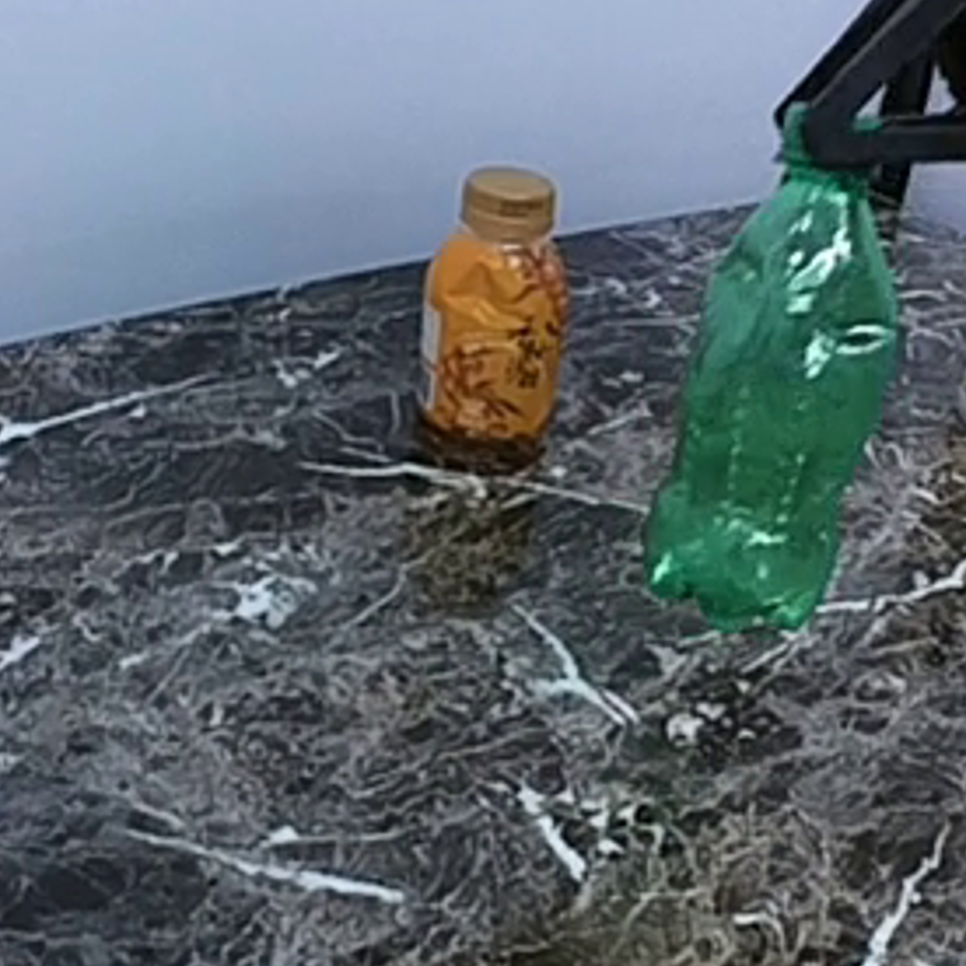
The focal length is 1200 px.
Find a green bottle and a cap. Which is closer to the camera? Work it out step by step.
Green bottle: pixel (796, 351), depth ≈ 33.3 cm
Cap: pixel (509, 201), depth ≈ 49.3 cm
Depths: 33.3 < 49.3
Closer to the camera: green bottle
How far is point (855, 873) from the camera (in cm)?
34.7
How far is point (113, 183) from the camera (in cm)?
62.4
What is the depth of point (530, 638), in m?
0.435
